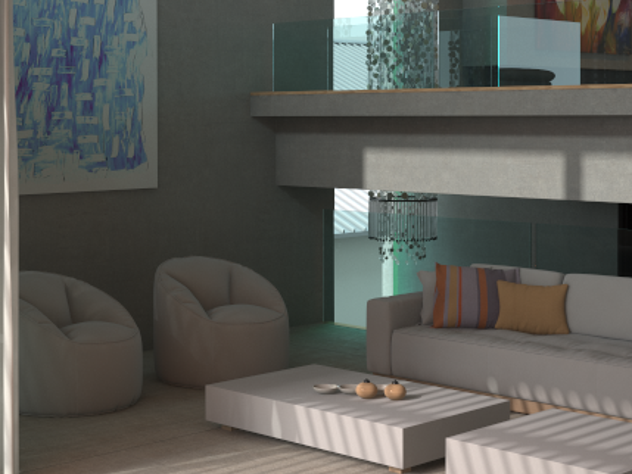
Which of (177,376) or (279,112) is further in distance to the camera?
(279,112)

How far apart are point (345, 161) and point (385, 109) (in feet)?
2.70

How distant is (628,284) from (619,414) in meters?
1.07

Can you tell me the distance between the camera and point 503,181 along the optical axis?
9.27m

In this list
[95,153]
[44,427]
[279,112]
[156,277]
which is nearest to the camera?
[44,427]

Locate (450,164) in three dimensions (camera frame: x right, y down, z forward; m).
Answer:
(0.98, -0.54, 9.57)

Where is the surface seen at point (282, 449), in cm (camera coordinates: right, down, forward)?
(-18, 112, 703)

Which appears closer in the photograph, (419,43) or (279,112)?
(419,43)

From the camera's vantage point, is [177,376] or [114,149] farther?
[114,149]

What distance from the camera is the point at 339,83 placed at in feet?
33.3

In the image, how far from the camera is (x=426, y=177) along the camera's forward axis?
973 centimetres

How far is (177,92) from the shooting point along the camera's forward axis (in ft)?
32.7

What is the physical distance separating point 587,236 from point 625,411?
7.50 feet

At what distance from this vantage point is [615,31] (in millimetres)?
8477

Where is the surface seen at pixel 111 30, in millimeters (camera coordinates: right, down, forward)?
(-1503, -1518, 9417)

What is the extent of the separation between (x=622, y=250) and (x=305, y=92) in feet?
8.75

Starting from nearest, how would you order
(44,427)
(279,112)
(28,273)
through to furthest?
(44,427), (28,273), (279,112)

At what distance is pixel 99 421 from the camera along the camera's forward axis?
300 inches

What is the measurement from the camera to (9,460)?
6.22 metres

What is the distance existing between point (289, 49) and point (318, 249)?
5.94 feet

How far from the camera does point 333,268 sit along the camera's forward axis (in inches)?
438

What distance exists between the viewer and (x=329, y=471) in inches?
260

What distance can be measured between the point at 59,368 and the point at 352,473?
203 centimetres
